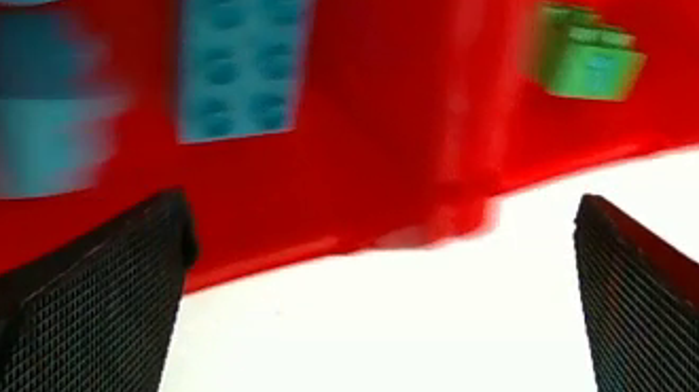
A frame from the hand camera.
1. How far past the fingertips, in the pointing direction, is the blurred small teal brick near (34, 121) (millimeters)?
34 mm more.
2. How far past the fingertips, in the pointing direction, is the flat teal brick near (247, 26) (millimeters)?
75 mm more.
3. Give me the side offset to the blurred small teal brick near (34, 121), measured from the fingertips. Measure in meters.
Just about 0.080 m left.
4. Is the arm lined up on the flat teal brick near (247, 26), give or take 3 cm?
No
